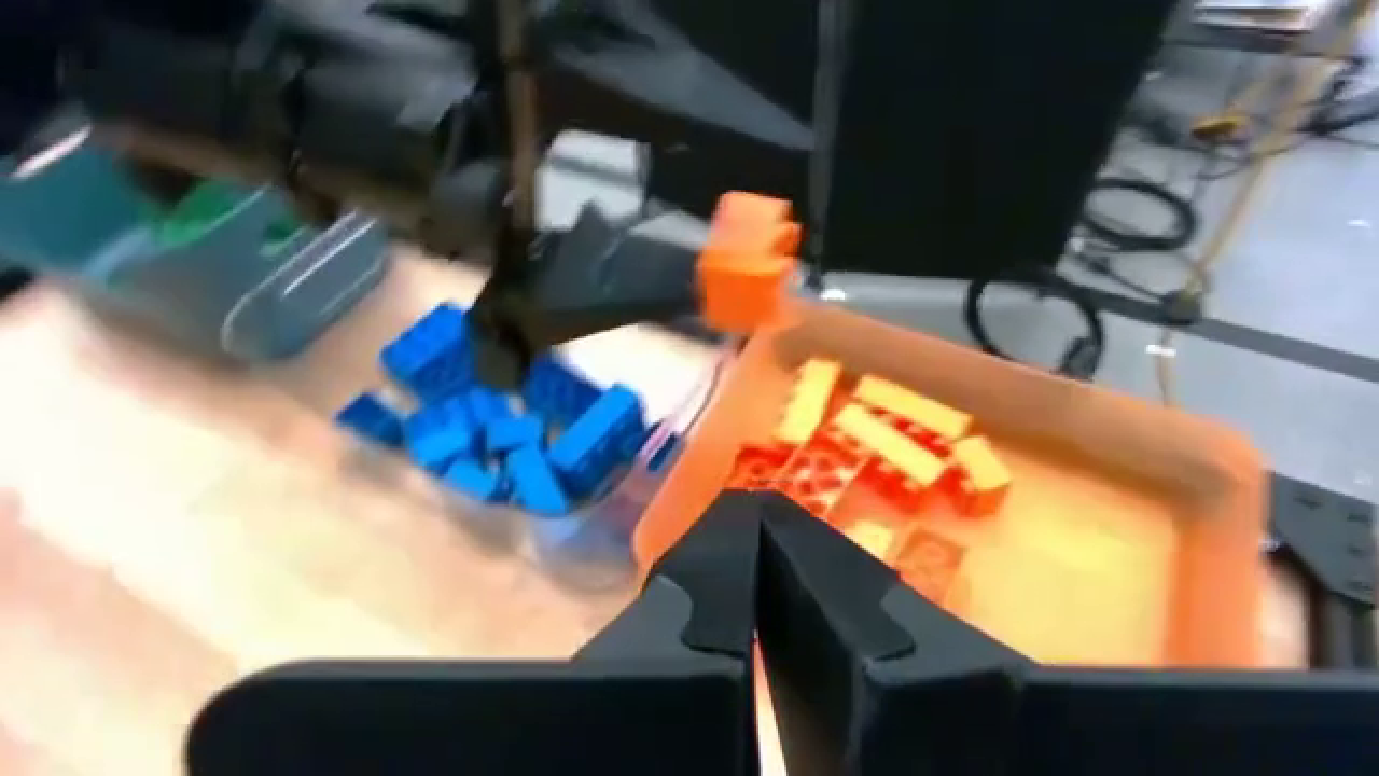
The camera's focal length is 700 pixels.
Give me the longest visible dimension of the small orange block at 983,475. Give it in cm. 4.2 centimetres
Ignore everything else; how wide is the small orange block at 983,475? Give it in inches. 1.0 inches
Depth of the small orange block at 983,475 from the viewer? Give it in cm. 37.1 centimetres
